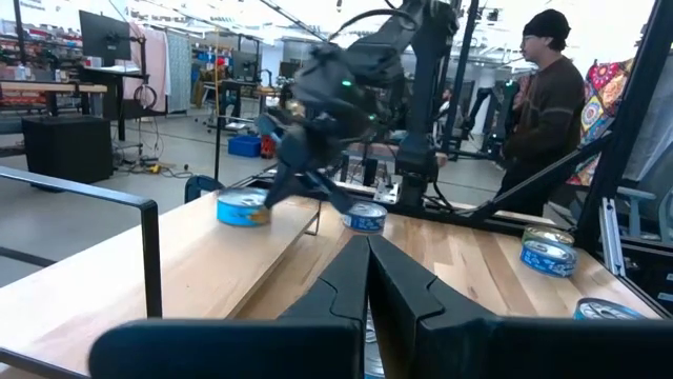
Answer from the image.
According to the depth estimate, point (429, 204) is 0.786 metres from the camera.
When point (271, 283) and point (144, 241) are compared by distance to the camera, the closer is point (144, 241).
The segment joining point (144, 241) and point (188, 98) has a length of 4.579 metres.
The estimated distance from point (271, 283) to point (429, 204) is 0.464 metres.
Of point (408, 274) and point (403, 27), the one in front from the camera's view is point (408, 274).
